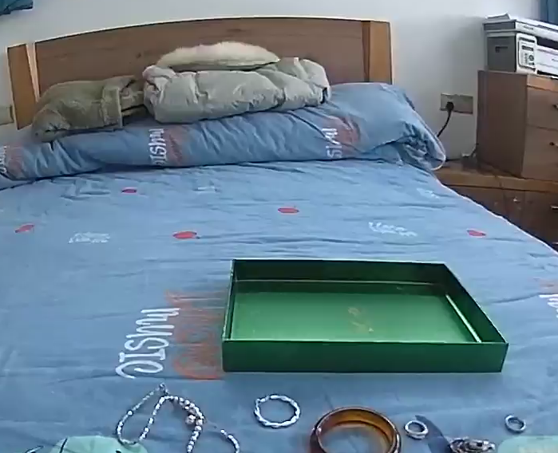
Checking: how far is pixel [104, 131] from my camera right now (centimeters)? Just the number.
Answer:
147.2
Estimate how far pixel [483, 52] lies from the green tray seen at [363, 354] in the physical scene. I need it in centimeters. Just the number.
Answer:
209.0
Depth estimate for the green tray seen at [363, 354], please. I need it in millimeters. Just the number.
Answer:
460
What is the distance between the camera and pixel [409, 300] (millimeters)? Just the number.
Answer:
625
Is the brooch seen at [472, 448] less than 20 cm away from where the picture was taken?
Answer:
No.
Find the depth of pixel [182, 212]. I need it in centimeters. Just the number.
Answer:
101.0
